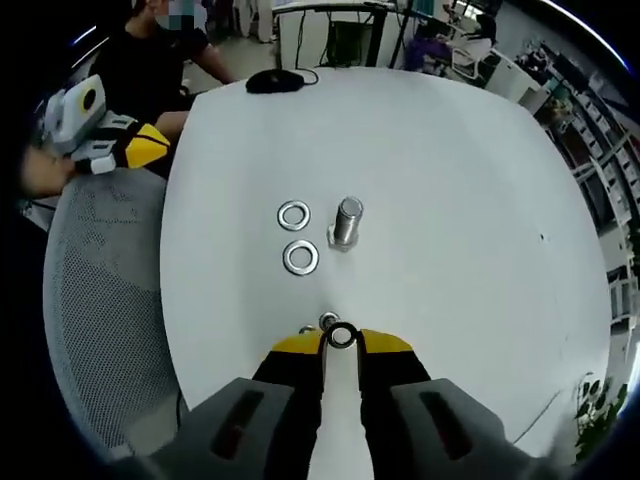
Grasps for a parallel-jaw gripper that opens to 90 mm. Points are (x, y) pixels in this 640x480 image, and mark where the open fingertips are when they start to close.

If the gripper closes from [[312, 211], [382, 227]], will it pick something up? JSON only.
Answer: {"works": true}

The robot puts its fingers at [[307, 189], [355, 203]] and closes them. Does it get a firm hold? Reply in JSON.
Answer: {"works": false, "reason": "slips"}

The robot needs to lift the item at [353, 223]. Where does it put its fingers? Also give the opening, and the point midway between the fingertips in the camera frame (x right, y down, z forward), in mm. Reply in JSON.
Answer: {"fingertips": [[331, 253], [357, 196]], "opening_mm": 62, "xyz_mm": [10, -13, 187]}

